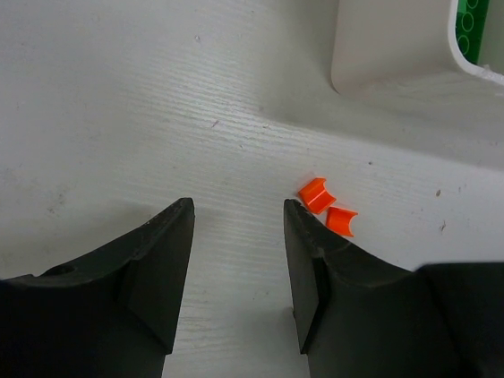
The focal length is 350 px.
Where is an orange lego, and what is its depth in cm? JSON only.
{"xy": [313, 194], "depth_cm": 20.9}
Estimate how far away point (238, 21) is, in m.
0.19
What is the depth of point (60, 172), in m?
0.16
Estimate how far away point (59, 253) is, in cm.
15.8
